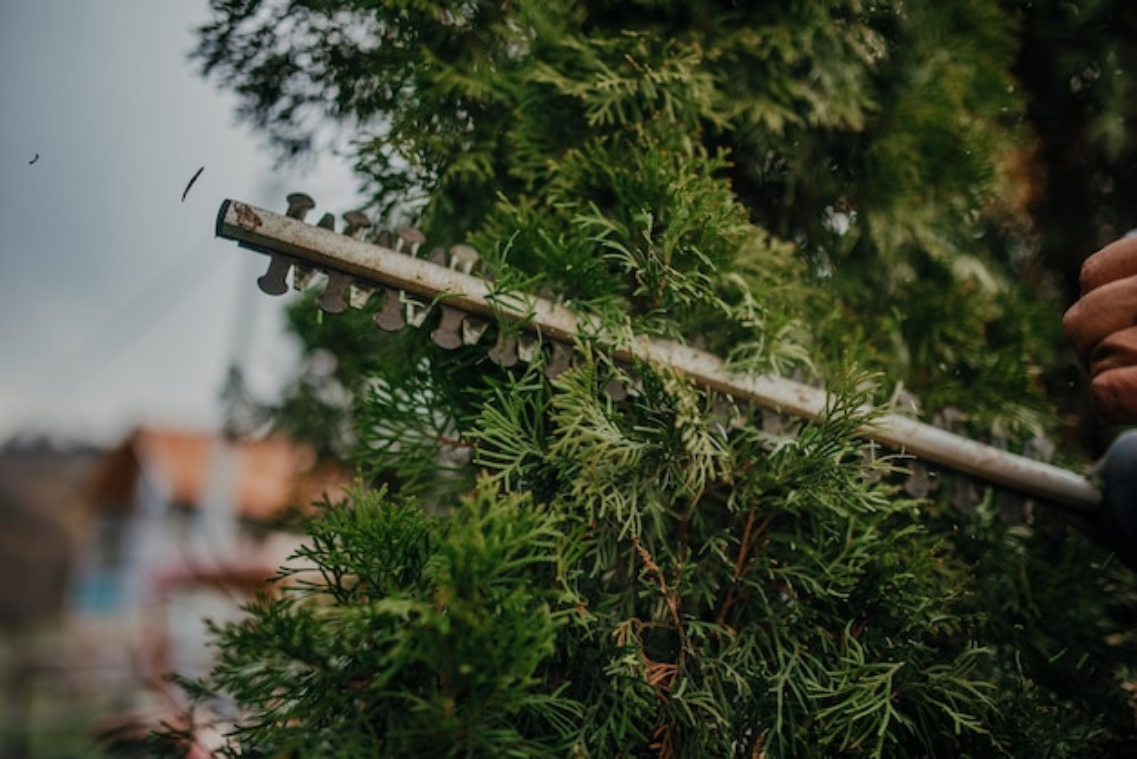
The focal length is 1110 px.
* **the metal shaft z-depth (cm):** 63.4
* **length estimate for the metal shaft (cm):** 52.0
